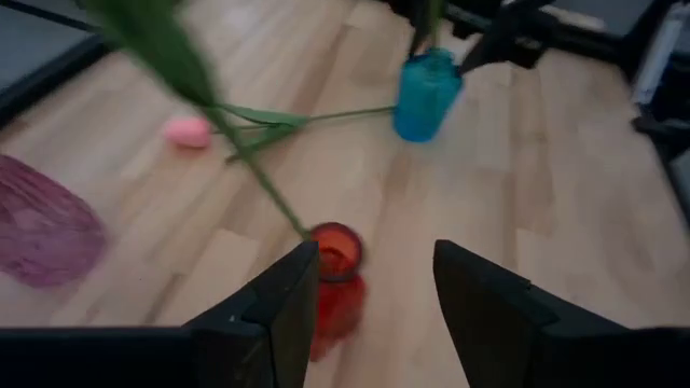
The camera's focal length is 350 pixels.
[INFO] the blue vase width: 6 cm
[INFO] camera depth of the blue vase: 36 cm
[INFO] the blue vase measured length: 10 cm
